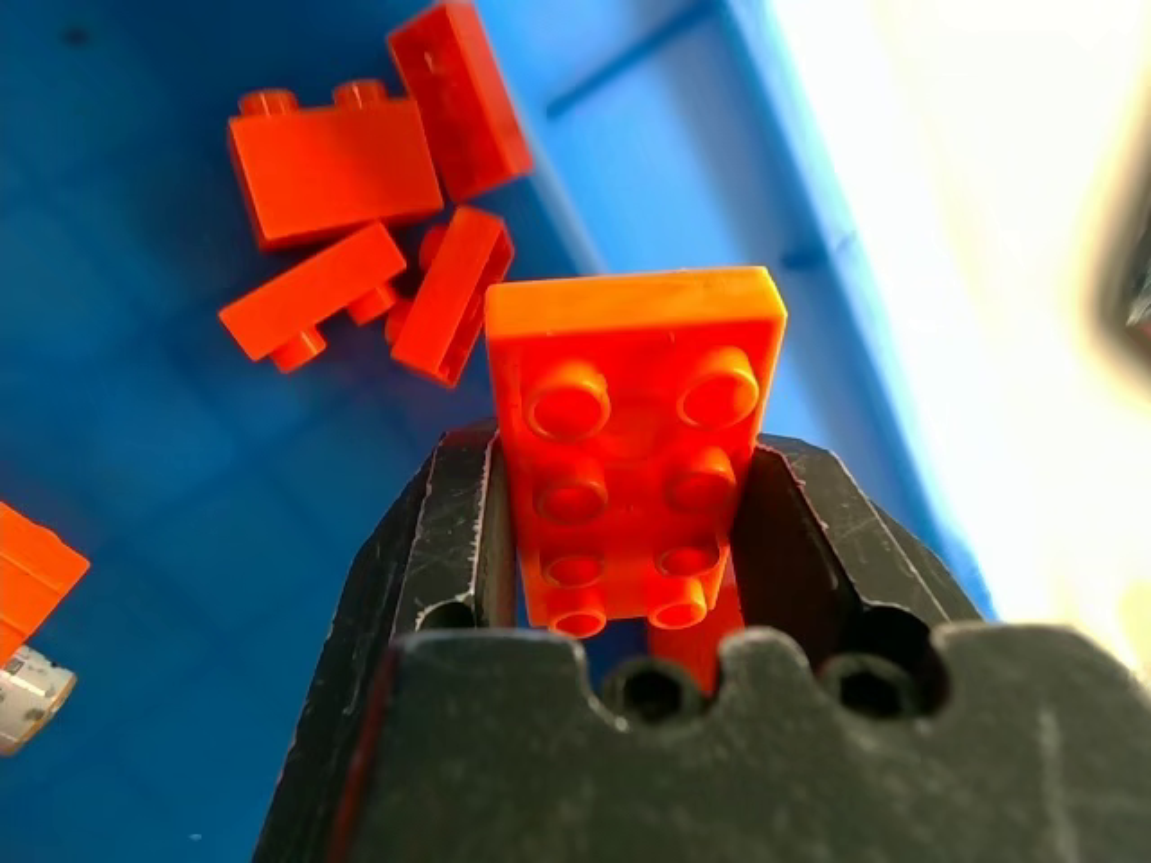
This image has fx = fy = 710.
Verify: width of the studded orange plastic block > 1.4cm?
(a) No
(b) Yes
(b) Yes
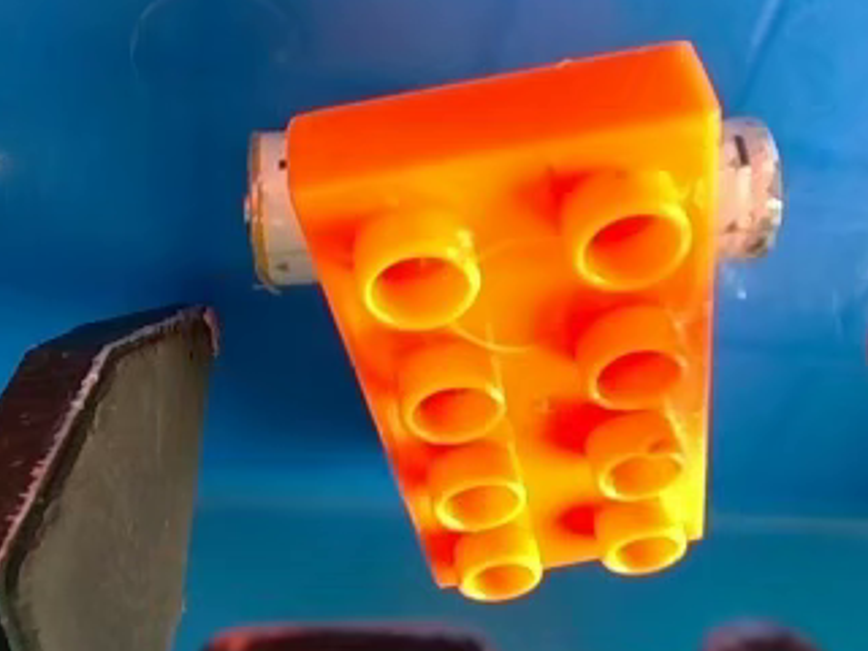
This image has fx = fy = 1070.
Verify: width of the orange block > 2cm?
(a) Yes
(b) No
(a) Yes
